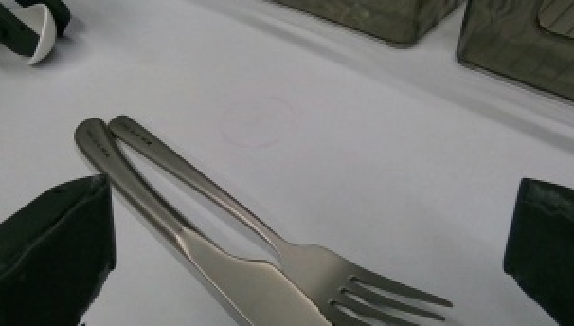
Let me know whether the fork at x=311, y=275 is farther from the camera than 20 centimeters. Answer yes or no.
No.
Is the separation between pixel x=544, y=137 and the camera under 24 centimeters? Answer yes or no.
Yes.
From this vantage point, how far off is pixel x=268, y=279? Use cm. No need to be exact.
15
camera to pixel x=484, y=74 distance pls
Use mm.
220
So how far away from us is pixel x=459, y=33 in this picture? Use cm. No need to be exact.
22
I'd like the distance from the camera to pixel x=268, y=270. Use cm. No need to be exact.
16
